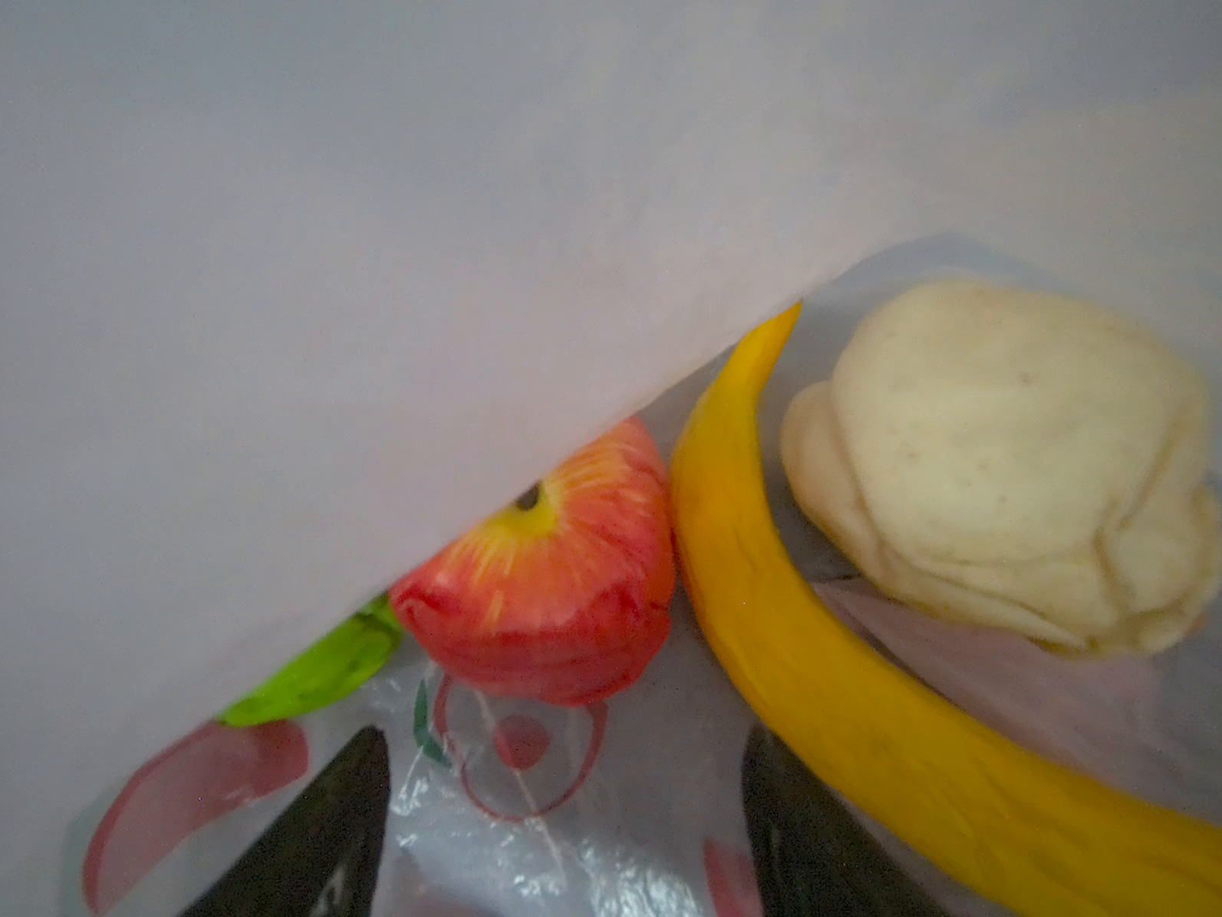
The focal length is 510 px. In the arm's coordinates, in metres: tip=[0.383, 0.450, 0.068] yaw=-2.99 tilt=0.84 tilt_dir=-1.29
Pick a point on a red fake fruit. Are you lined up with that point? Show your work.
Red fake fruit: at (536, 606)
Spot straight below the gripper: (589, 723)
Gap right in the picture ≈ -0.003 m
Gap up in the picture ≈ 0.023 m
Picture right, in the arm's axes = (cos(yaw), sin(yaw)) = (cos(-2.99), sin(-2.99)) = (-0.989, -0.151)
Picture up, in the arm's axes = (-sin(yaw), cos(yaw)) = (0.151, -0.989)
Move = gap right * picture right + gap up * picture up = -0.003 * (-0.989, -0.151) + 0.023 * (0.151, -0.989) = (0.006, -0.022) m
Target = tip + move = (0.383, 0.450) + (0.006, -0.022) = (0.389, 0.428) m
Distance to move = sqrt(0.006^2 + (-0.022)^2) = 0.023 m
Lined up (within 0.02 m)? 0.023 >= 0.02, so no
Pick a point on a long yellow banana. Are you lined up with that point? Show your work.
Long yellow banana: at (1055, 845)
Spot straight below the gripper: (589, 723)
Gap right in the picture ≈ 0.089 m
Gap up in the picture ≈ -0.016 m
Picture right, in the arm's axes = (cos(yaw), sin(yaw)) = (cos(-2.99), sin(-2.99)) = (-0.989, -0.151)
Picture up, in the arm's axes = (-sin(yaw), cos(yaw)) = (0.151, -0.989)
Move = gap right * picture right + gap up * picture up = 0.089 * (-0.989, -0.151) + (-0.016) * (0.151, -0.989) = (-0.090, 0.002) m
Target = tip + move = (0.383, 0.450) + (-0.090, 0.002) = (0.293, 0.452) m
Distance to move = sqrt((-0.090)^2 + 0.002^2) = 0.090 m
Lined up (within 0.02 m)? 0.090 >= 0.02, so no
